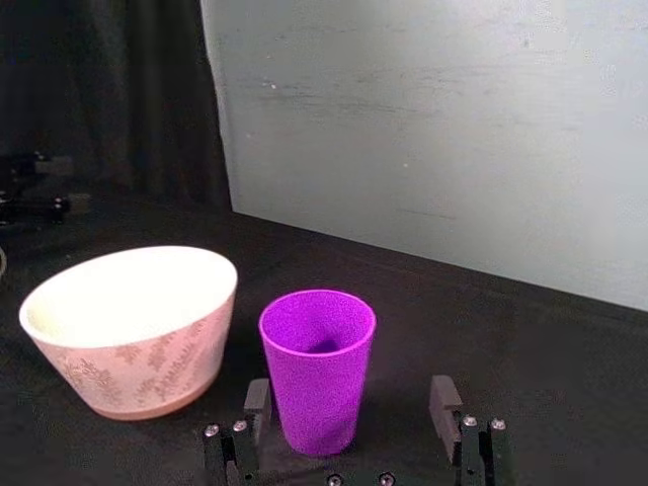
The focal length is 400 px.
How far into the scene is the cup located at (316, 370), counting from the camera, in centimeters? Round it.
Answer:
20 centimeters.
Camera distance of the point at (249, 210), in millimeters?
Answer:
1054 millimeters.
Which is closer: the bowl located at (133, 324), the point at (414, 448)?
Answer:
The point at (414, 448).
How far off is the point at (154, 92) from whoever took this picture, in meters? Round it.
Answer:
0.91 meters.
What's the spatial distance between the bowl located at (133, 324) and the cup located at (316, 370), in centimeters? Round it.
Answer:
19 centimeters.
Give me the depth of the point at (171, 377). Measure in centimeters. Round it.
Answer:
24 centimeters.
